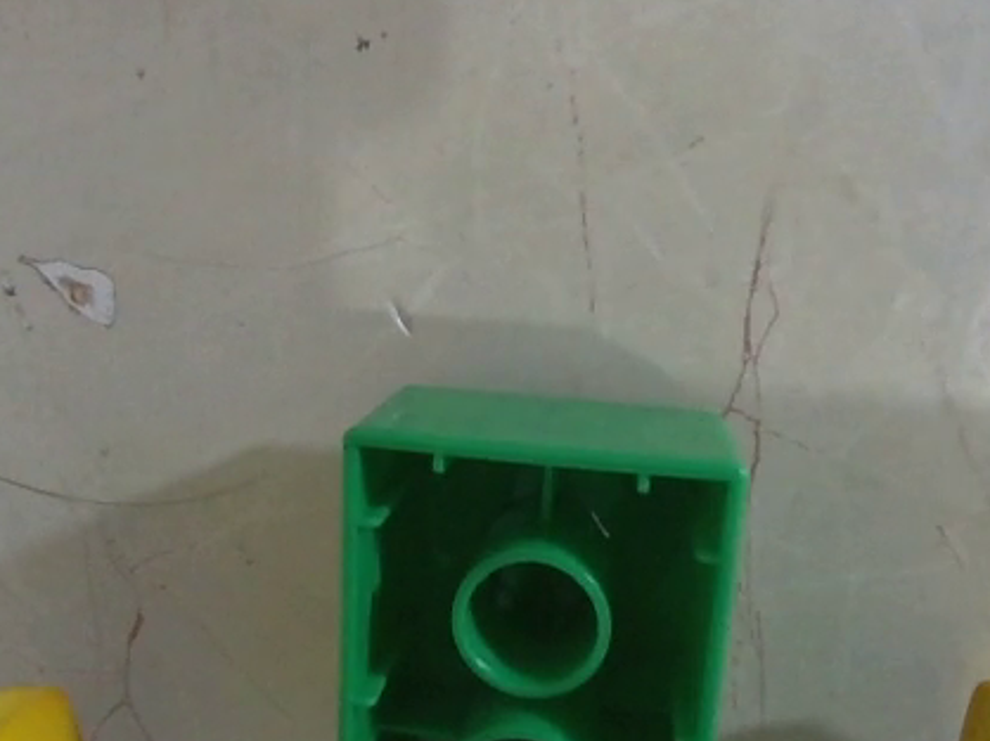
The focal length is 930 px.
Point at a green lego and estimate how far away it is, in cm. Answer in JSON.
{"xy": [541, 548], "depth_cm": 7.5}
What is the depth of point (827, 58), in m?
0.09
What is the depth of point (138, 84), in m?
0.09
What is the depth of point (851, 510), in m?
0.09
